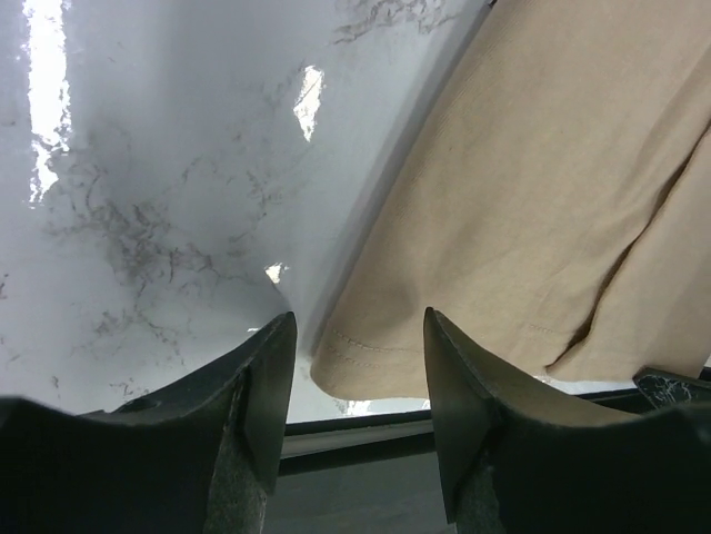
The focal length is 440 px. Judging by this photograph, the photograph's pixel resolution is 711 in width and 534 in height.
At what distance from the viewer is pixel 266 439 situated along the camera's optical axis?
10.3 centimetres

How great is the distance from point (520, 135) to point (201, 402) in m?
0.131

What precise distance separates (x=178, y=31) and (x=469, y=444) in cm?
11.0

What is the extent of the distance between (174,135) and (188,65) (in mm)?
17

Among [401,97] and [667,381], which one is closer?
[401,97]

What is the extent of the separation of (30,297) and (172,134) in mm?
59

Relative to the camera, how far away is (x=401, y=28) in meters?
0.117

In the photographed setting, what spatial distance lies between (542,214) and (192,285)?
5.10 inches

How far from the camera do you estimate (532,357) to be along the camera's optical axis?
0.213 meters

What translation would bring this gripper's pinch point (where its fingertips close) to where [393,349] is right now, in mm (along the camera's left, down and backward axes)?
(-14, 12, -16)

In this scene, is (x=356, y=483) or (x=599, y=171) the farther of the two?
(x=356, y=483)

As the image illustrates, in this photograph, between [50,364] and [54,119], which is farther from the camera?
[50,364]

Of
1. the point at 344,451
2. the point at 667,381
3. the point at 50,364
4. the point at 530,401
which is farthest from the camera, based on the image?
the point at 667,381

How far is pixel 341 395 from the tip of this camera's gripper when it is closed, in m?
0.035

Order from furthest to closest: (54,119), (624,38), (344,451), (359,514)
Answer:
(359,514), (344,451), (624,38), (54,119)

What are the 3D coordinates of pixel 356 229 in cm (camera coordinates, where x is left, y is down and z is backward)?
(0.2, -1.3, -14.4)

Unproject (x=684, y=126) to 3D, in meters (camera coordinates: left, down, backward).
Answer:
(-0.135, -0.060, -0.180)

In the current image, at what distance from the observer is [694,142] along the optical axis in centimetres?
18.9

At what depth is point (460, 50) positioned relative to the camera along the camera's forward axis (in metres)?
0.127

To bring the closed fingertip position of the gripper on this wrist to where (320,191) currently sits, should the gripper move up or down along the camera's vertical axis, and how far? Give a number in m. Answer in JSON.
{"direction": "up", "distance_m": 0.042}

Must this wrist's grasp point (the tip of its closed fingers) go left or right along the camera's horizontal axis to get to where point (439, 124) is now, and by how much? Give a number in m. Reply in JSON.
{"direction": "right", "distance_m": 0.026}

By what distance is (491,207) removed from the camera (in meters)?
0.158

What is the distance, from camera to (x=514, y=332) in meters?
0.196

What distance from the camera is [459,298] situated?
170 mm

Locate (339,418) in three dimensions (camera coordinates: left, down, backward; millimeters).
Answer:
(10, 65, -188)

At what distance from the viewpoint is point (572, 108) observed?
0.503ft

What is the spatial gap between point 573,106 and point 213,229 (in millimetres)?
129
